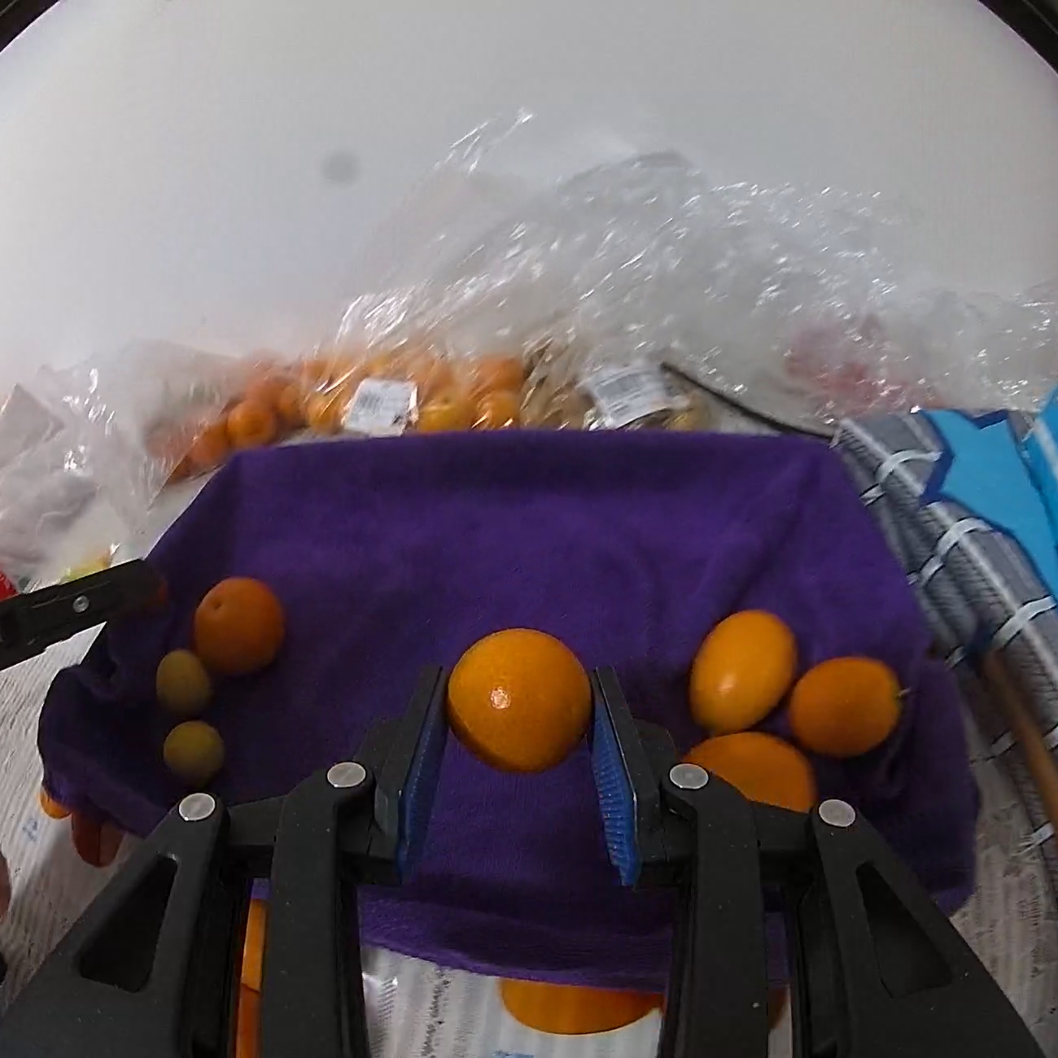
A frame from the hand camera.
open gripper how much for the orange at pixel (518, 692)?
roughly 3.1cm
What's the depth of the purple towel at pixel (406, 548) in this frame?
About 23.1cm.
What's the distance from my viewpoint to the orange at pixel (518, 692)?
The depth is 9.8cm.
